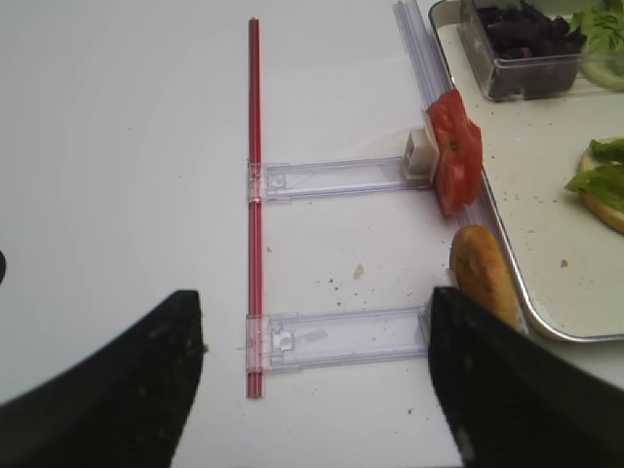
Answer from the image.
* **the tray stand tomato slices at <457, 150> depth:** 35.0 cm
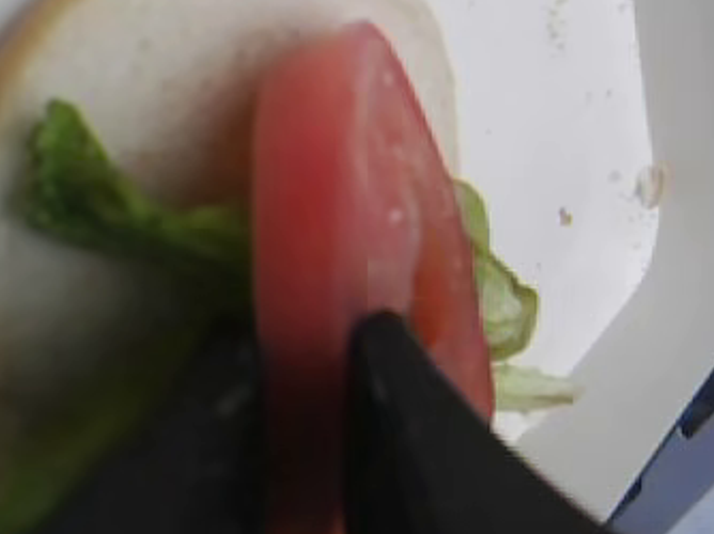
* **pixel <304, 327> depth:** 10.7 cm
